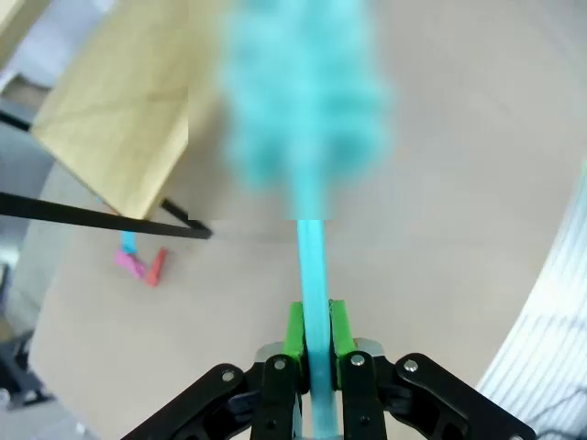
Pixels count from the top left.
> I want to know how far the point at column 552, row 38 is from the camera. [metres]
~0.371 metres
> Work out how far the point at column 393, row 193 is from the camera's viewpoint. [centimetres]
~38.2 centimetres
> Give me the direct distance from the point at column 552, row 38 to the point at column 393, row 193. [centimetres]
~41.5 centimetres
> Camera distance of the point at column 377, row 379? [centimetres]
~9.8 centimetres
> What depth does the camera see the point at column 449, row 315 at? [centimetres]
~36.5 centimetres
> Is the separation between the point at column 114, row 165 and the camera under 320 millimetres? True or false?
true
